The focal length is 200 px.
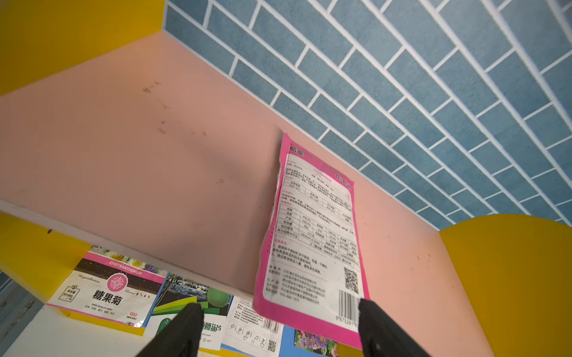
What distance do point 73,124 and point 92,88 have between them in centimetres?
3.4

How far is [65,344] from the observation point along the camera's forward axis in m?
0.312

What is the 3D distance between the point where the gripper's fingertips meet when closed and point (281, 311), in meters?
0.033

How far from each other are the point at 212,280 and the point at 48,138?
0.112 meters

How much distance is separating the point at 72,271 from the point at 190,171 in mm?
276

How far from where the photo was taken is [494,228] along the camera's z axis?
0.296 meters

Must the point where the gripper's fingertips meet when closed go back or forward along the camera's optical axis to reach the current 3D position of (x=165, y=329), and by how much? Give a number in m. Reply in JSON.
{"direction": "back", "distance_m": 0.021}

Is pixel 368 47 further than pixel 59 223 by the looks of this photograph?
Yes

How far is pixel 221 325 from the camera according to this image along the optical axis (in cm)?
33.1

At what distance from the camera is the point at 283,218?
0.162m

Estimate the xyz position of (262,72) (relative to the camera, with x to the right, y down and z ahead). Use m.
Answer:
(-0.032, -0.204, 0.366)

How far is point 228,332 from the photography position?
331mm

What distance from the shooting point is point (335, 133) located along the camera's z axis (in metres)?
0.426

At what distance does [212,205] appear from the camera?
0.138 metres

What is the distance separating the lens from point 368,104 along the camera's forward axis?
0.376 m

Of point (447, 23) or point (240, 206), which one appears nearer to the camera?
point (240, 206)

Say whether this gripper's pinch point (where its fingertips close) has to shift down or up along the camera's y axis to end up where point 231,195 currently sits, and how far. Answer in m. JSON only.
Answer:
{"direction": "up", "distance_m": 0.047}

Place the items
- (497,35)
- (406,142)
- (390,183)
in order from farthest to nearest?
(390,183) > (406,142) > (497,35)

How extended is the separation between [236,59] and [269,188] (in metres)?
0.293

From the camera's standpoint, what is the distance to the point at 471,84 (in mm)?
328

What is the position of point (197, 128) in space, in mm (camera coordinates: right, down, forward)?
(-69, -49, 166)

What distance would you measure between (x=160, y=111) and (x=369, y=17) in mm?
321

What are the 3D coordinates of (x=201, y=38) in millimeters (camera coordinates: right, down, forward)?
(-134, -246, 344)

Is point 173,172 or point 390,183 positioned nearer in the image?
point 173,172

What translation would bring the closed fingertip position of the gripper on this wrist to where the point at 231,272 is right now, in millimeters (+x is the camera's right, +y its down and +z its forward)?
(-29, -4, 26)

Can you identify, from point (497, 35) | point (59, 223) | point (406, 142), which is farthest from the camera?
point (406, 142)

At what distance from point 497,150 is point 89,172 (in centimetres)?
60.9
